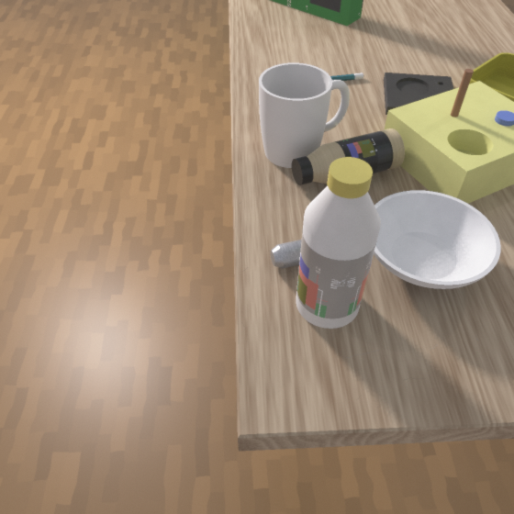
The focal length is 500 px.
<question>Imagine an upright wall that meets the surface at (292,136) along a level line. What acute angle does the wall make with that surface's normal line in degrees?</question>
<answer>86°</answer>
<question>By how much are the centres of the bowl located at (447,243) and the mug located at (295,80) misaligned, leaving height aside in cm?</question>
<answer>22 centimetres</answer>
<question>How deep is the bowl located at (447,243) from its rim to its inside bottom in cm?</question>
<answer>3 centimetres</answer>
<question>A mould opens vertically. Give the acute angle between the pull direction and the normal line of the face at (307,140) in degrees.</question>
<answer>85°</answer>
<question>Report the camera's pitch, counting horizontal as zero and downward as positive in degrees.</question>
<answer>48°</answer>
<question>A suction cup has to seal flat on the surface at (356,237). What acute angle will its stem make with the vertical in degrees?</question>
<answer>62°</answer>
